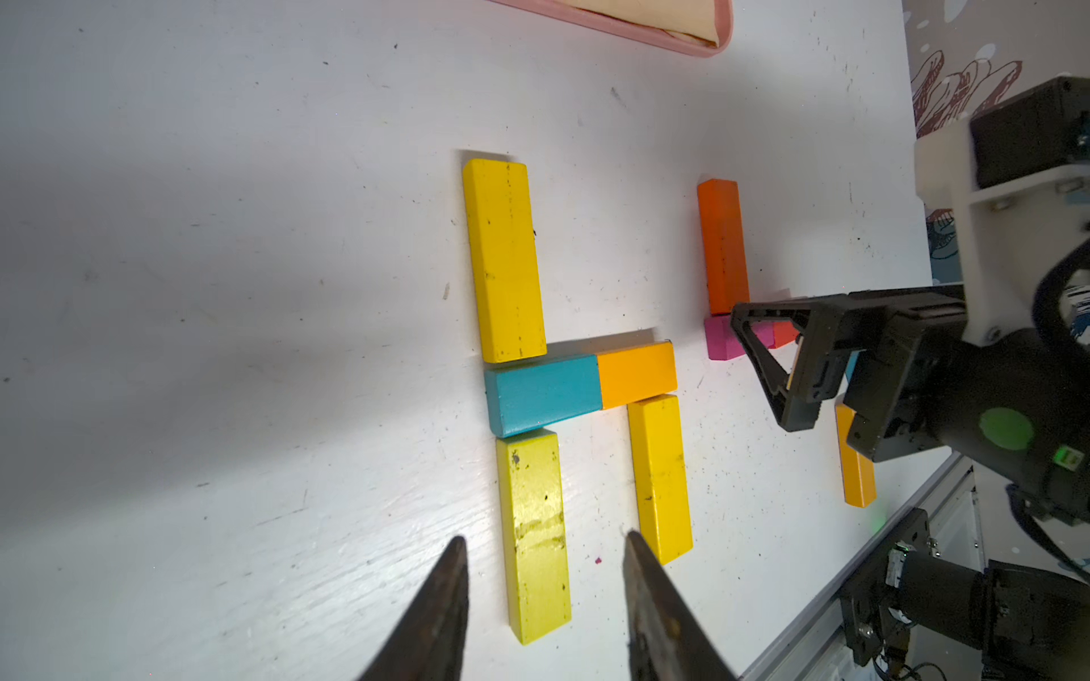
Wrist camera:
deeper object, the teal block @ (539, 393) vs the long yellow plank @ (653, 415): long yellow plank
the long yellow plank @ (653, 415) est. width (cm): 3.2
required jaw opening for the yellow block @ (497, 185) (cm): 3.1
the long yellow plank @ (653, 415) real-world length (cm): 9.2
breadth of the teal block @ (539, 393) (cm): 3.0
